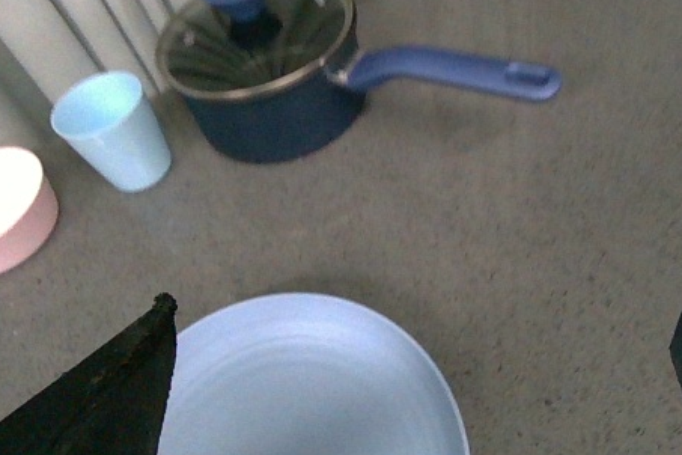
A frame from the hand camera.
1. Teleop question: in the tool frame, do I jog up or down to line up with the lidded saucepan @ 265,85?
down
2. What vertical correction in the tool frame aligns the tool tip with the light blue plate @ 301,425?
down 0.237 m
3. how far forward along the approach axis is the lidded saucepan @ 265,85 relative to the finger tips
roughly 0.351 m
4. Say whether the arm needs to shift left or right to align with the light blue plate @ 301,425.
left
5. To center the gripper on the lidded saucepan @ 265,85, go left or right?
left
